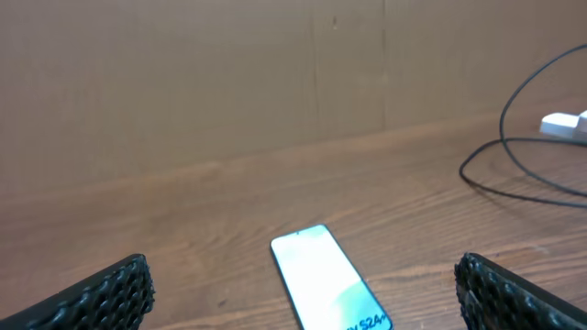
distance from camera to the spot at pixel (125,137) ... 57 cm
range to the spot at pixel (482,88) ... 67 cm
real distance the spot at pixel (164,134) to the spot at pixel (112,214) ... 18 cm
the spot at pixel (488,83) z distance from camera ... 67 cm
